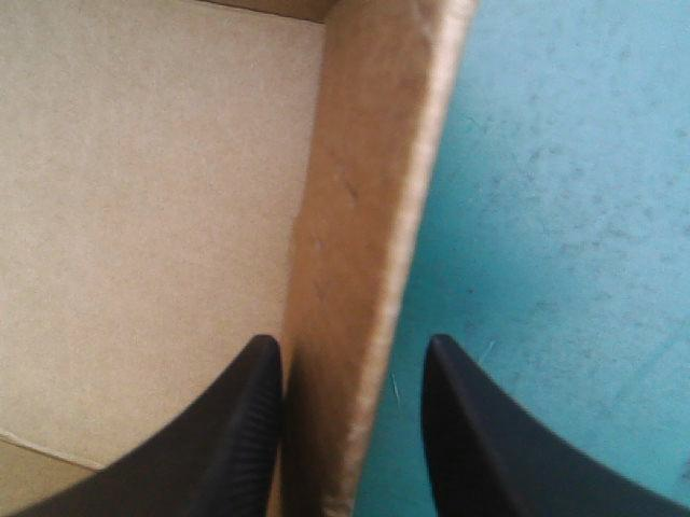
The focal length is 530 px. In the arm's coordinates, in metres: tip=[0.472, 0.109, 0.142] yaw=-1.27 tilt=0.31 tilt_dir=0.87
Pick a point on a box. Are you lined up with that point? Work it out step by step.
Box: pixel (217, 166)
Going straight down, the gripper lands at: (376, 313)
Error right in the image ≈ -0.055 m
Error up in the image ≈ 0.048 m
Image right, in the arm's axes = (cos(yaw), sin(yaw)) = (cos(-1.27), sin(-1.27)) = (0.296, -0.955)
Image up, in the arm's axes = (-sin(yaw), cos(yaw)) = (0.955, 0.296)
Move = error right × image right + error up × image up = -0.055 × (0.296, -0.955) + 0.048 × (0.955, 0.296) = (0.030, 0.067) m
Target = tip + move = (0.472, 0.109) + (0.030, 0.067) = (0.502, 0.176) m
Length of the move = √(0.030² + 0.067²) = 0.073 m
Lined up (within 0.02 m)? 0.073 ≥ 0.02, so no
